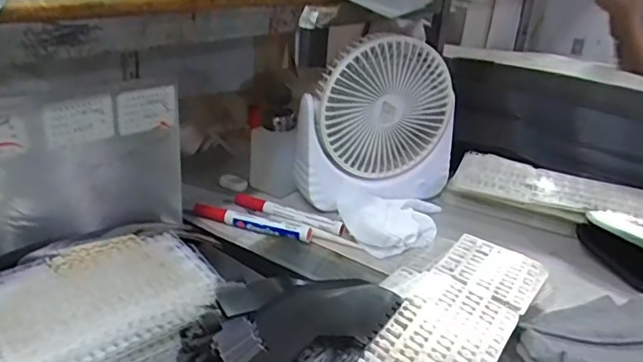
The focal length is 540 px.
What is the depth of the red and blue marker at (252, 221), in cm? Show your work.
Edge pixels: (193, 209), (311, 236)
Physical size parallel to the image plane ≈ 13.5 cm
Size in pixels = √((311 − 193)² + (236 − 209)²) = 121 px
Depth = focal length × physical size ÷ size in pixels = 540 × 13.5 ÷ 121 = 60.2 cm
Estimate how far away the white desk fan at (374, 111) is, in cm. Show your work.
Edge pixels: (381, 33), (381, 197)
Physical size parallel to the image plane ≈ 19.0 cm
Size in pixels = 197 − 33 = 164 px
Depth = focal length × physical size ÷ size in pixels = 540 × 19.0 ÷ 164 = 62.6 cm
